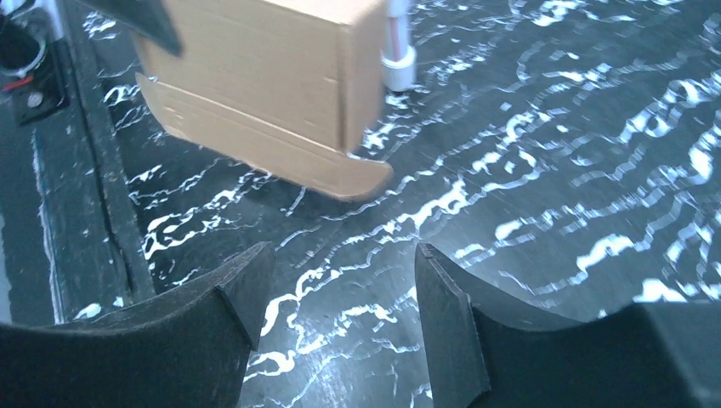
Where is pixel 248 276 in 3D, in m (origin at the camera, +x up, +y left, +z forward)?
(-0.022, 0.036, 0.116)

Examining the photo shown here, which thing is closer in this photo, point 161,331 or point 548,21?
point 161,331

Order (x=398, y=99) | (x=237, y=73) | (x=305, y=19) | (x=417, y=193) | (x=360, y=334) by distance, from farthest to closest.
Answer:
(x=398, y=99) → (x=417, y=193) → (x=360, y=334) → (x=237, y=73) → (x=305, y=19)

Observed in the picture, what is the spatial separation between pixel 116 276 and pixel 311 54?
0.335 meters

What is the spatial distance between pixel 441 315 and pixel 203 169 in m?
0.376

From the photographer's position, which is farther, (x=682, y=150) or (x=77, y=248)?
(x=77, y=248)

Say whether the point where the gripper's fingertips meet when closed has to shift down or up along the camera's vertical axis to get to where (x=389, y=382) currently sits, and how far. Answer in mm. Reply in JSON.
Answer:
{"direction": "down", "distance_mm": 134}

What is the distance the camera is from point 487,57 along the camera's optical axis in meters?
0.407

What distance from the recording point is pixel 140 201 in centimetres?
41.3

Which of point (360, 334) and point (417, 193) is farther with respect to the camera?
point (417, 193)

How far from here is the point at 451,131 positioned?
38.4cm

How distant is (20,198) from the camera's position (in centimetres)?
43.6

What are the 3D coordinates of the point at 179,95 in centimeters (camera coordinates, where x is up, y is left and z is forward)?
(8.8, 14.3, 28.9)

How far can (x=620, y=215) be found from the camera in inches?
13.12

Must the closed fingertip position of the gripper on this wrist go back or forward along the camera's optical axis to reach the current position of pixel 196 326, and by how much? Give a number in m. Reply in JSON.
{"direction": "back", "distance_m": 0.070}

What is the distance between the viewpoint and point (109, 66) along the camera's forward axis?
488 mm

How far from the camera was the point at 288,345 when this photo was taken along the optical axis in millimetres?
339

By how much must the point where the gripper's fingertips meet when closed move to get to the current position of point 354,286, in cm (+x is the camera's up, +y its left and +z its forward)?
(-5.6, -0.2, 19.9)

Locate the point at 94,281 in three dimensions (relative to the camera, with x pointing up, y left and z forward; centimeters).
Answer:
(-8.0, 28.6, 39.2)

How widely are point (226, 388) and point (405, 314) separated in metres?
0.253

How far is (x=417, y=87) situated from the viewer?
0.408 metres

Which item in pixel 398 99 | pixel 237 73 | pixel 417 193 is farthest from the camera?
pixel 398 99

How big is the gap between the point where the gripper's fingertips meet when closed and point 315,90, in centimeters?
12.2

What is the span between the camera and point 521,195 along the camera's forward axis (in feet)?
1.156

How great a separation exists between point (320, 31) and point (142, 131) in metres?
0.343

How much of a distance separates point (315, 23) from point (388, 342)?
26.0 centimetres

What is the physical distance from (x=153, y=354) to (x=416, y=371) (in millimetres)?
292
